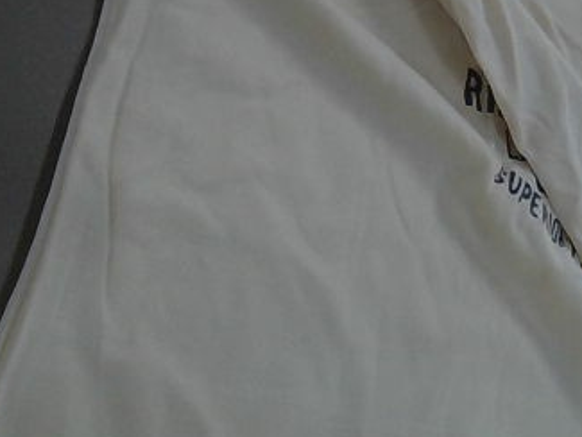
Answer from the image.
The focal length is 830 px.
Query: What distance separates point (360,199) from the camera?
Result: 280 mm
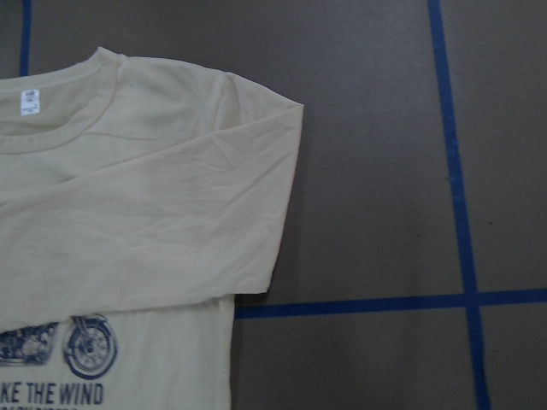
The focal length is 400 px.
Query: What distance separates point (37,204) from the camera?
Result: 370 mm
